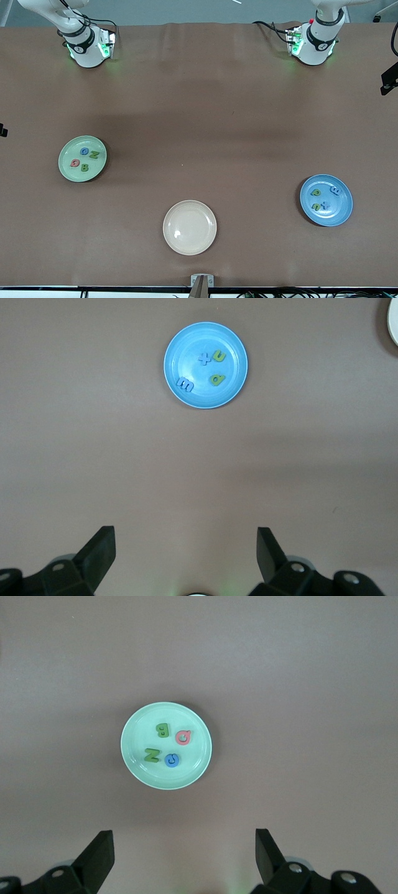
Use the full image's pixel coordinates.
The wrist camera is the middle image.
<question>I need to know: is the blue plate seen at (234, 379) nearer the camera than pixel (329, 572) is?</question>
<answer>Yes</answer>
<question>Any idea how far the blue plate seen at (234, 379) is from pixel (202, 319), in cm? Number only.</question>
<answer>16.2</answer>
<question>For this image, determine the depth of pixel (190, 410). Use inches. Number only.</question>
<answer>24.1</answer>
